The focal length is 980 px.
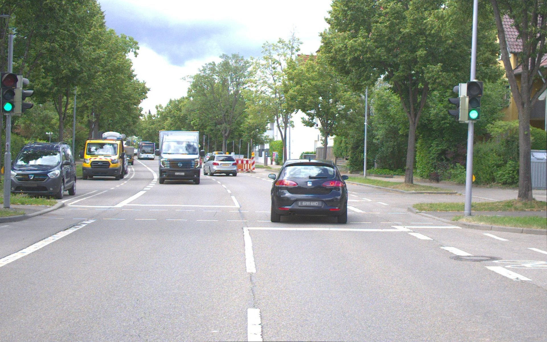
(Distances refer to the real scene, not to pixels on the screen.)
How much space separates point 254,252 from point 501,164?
28.5 meters

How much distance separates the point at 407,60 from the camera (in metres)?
42.2

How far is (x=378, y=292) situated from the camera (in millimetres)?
11177

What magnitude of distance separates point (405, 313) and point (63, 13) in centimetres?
2814

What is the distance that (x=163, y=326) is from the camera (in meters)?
8.86

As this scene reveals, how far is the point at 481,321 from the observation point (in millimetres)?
9322

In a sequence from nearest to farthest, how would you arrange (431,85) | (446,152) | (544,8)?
1. (544,8)
2. (431,85)
3. (446,152)

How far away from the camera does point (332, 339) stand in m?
8.19

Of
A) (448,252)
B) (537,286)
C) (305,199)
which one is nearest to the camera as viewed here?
(537,286)

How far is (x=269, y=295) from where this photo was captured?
35.3 ft

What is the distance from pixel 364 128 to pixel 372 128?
91 cm

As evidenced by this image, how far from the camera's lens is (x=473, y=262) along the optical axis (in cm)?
1445

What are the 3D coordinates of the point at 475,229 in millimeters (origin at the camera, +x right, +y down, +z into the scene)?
(4380, 1325, 20981)

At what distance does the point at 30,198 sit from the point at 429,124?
2910cm

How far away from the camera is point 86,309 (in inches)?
377

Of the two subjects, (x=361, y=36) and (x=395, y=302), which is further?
(x=361, y=36)

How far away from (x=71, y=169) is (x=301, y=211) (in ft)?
41.0

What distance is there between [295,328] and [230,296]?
1.97m

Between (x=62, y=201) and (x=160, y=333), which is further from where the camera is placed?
(x=62, y=201)

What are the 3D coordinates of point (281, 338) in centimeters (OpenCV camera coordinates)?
(8, 142, 816)

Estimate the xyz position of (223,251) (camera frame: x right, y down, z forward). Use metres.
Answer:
(-0.76, 1.32, 15.56)

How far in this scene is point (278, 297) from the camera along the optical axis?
10633mm

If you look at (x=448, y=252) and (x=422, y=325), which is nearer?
(x=422, y=325)
